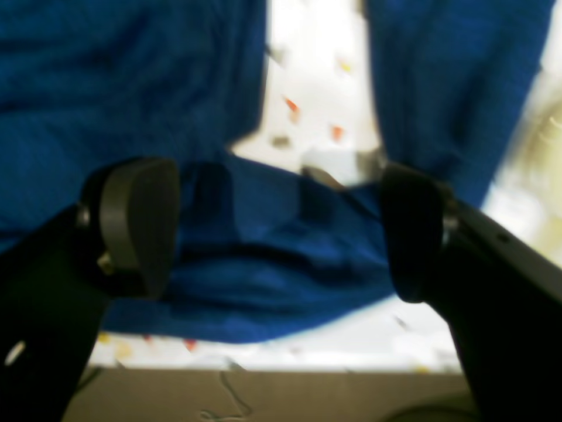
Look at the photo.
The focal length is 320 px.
Estimate the real-world distance between the spot at pixel (428, 59) and the spot at pixel (359, 34).
3.0 cm.

Which is farther from the spot the photo was taken from, the spot at pixel (164, 298) or the spot at pixel (52, 258)?
The spot at pixel (164, 298).

Give the depth of the spot at pixel (369, 44) relative to the camera.
13.6 cm.

is the spot at pixel (428, 59) more distant from the lens than the spot at pixel (133, 378)
(yes/no)
No.

If I'm looking through this camera, how far away is the spot at pixel (359, 34)?
13.5 cm.

How far is the spot at pixel (133, 378) from the spot at pixel (52, 258)?
17.6 cm.

